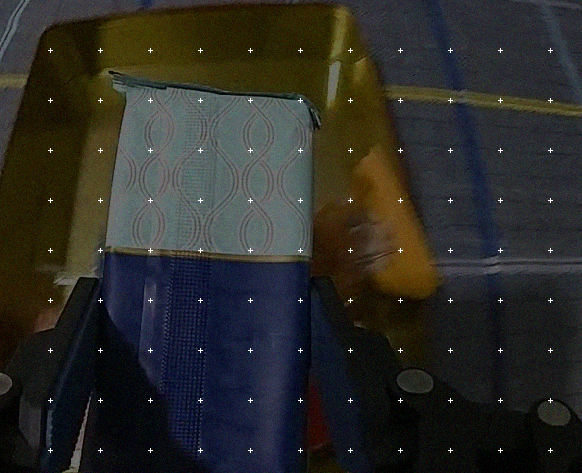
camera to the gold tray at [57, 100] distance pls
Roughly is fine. 10 inches.
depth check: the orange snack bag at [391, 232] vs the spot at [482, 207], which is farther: The spot at [482, 207].
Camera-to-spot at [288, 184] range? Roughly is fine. 5 inches.
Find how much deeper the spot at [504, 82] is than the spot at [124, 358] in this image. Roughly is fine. 7 inches.
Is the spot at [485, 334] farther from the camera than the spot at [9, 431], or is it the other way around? The spot at [485, 334].
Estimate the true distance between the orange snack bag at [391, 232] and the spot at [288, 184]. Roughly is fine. 3 inches.
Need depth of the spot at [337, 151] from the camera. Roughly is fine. 10 inches.
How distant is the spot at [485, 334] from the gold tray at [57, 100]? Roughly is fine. 10 inches.
